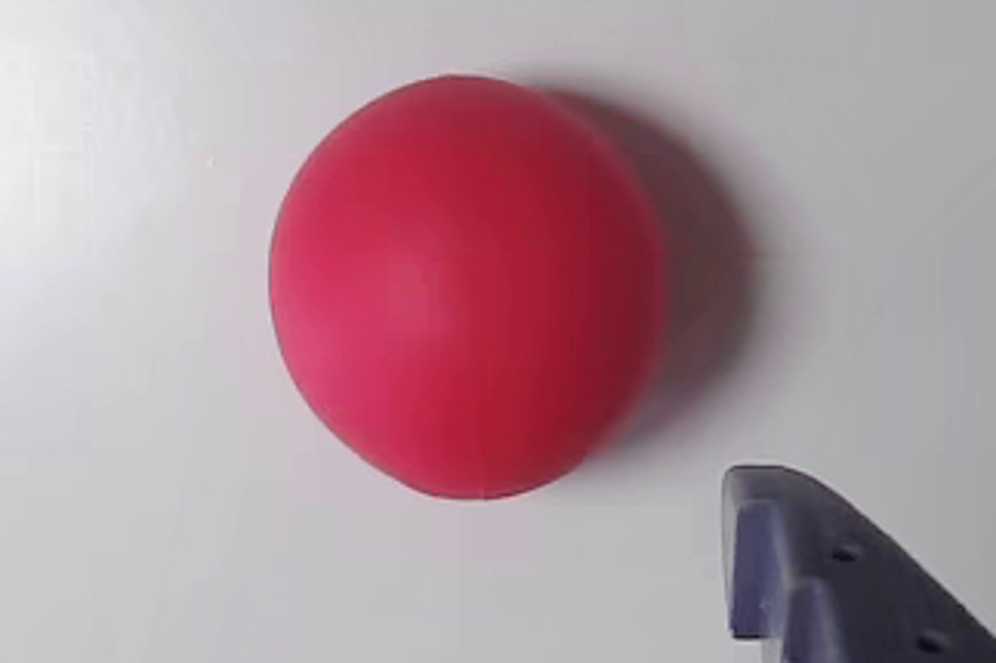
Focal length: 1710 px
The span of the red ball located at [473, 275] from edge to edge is 59 mm.
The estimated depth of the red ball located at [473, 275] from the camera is 232 mm.
